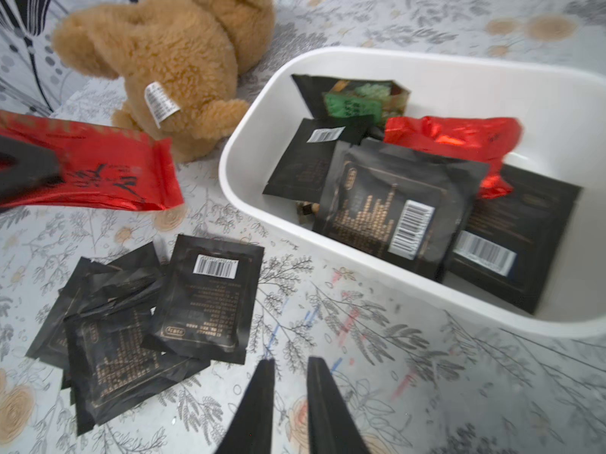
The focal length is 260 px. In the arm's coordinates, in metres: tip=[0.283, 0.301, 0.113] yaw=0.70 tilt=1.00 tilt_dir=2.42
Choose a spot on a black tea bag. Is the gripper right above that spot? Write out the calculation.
Black tea bag: pixel (204, 311)
Going straight down, the gripper lands at: (322, 378)
Offset right in the picture: about -0.092 m
Offset up in the picture: about 0.043 m
Picture right, in the arm's axes = (cos(yaw), sin(yaw)) = (cos(0.70), sin(0.70)) = (0.765, 0.644)
Picture up, in the arm's axes = (-sin(yaw), cos(yaw)) = (-0.644, 0.765)
Move = offset right * picture right + offset up * picture up = -0.092 * (0.765, 0.644) + 0.043 * (-0.644, 0.765) = (-0.098, -0.026) m
Goal = tip + move = (0.283, 0.301) + (-0.098, -0.026) = (0.185, 0.275) m
Distance to move = sqrt((-0.098)^2 + (-0.026)^2) = 0.101 m
Lined up (within 0.02 m)? 0.101 >= 0.02, so no
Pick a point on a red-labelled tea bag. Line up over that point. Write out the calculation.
Red-labelled tea bag: pixel (472, 139)
Going straight down, the gripper lands at: (322, 378)
Offset right in the picture: about 0.113 m
Offset up in the picture: about 0.130 m
Picture right, in the arm's axes = (cos(yaw), sin(yaw)) = (cos(0.70), sin(0.70)) = (0.765, 0.644)
Picture up, in the arm's axes = (-sin(yaw), cos(yaw)) = (-0.644, 0.765)
Move = offset right * picture right + offset up * picture up = 0.113 * (0.765, 0.644) + 0.130 * (-0.644, 0.765) = (0.003, 0.172) m
Goal = tip + move = (0.283, 0.301) + (0.003, 0.172) = (0.286, 0.473) m
Distance to move = sqrt(0.003^2 + 0.172^2) = 0.172 m
Lined up to begin with (within 0.02 m)? 0.172 >= 0.02, so no
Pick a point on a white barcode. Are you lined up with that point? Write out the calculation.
White barcode: pixel (411, 229)
Going straight down, the gripper lands at: (322, 378)
Offset right in the picture: about 0.068 m
Offset up in the picture: about 0.080 m
Picture right, in the arm's axes = (cos(yaw), sin(yaw)) = (cos(0.70), sin(0.70)) = (0.765, 0.644)
Picture up, in the arm's axes = (-sin(yaw), cos(yaw)) = (-0.644, 0.765)
Move = offset right * picture right + offset up * picture up = 0.068 * (0.765, 0.644) + 0.080 * (-0.644, 0.765) = (0.001, 0.105) m
Goal = tip + move = (0.283, 0.301) + (0.001, 0.105) = (0.284, 0.406) m
Distance to move = sqrt(0.001^2 + 0.105^2) = 0.105 m
Lined up (within 0.02 m)? 0.105 >= 0.02, so no
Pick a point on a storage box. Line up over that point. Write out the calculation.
Storage box: pixel (590, 126)
Going straight down, the gripper lands at: (322, 378)
Offset right in the picture: about 0.183 m
Offset up in the picture: about 0.130 m
Picture right, in the arm's axes = (cos(yaw), sin(yaw)) = (cos(0.70), sin(0.70)) = (0.765, 0.644)
Picture up, in the arm's axes = (-sin(yaw), cos(yaw)) = (-0.644, 0.765)
Move = offset right * picture right + offset up * picture up = 0.183 * (0.765, 0.644) + 0.130 * (-0.644, 0.765) = (0.056, 0.217) m
Goal = tip + move = (0.283, 0.301) + (0.056, 0.217) = (0.339, 0.518) m
Distance to move = sqrt(0.056^2 + 0.217^2) = 0.224 m
Lined up to begin with (within 0.02 m)? 0.224 >= 0.02, so no
